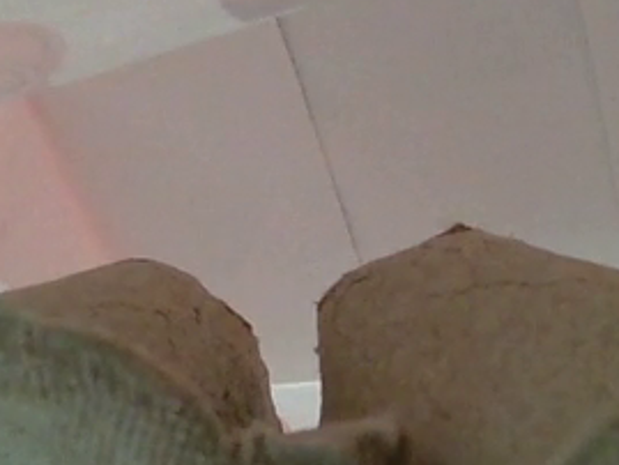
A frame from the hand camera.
If I'm looking through this camera, how far away is the point at (488, 376), in millimetres? Digits only.
=> 88
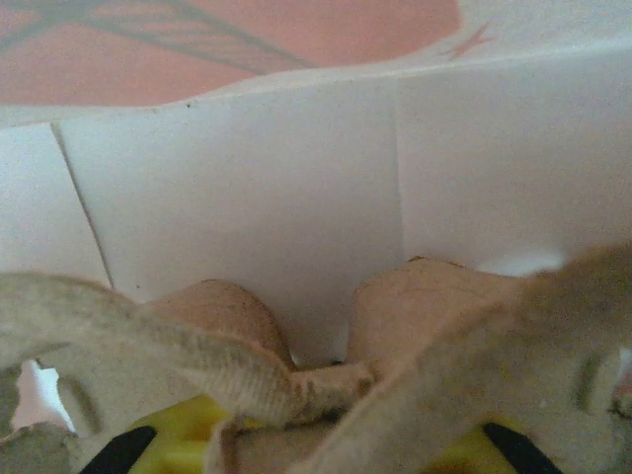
If I'm looking through this camera, how far away is the point at (612, 427), in millimetres? Digits only.
=> 88
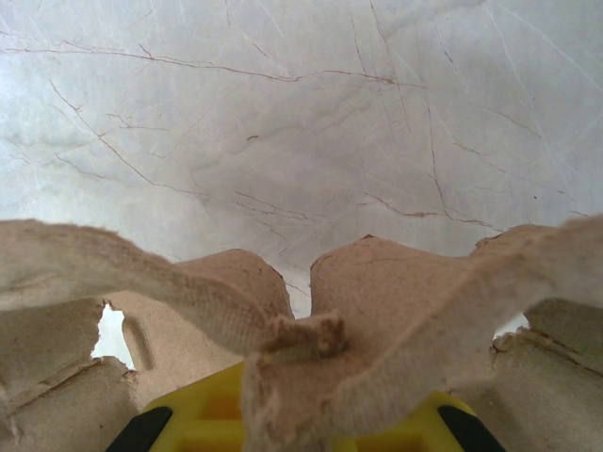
If I'm looking through this camera, how far away is the point at (396, 67), in millimetres? Digits only.
=> 142
